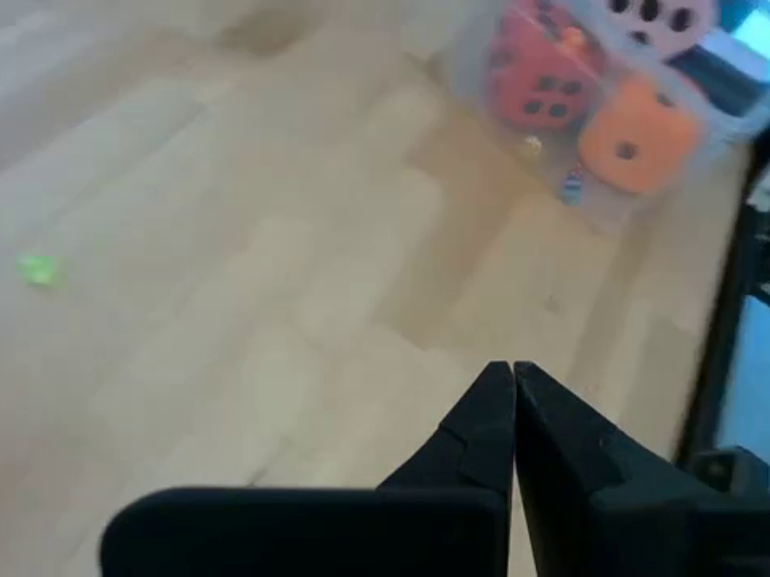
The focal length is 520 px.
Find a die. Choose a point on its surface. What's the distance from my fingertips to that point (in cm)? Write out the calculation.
Where the fingertips would meet: pixel (505, 385), depth ≈ 11.0 cm
Die: pixel (546, 56), depth ≈ 42.4 cm
Ahead = object depth − fingertip depth = 42.4 − 11.0 = 31.4 cm
Right of the fingertips ≈ 6.3 cm
Down from the fingertips ≈ -21.4 cm
Distance = √(ahead² + right² + down²) = √(31.4² + 6.3² + (-21.4)²) = 38.5 cm
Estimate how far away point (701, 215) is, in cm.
51.6
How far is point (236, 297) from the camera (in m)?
0.331
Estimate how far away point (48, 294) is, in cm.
29.6
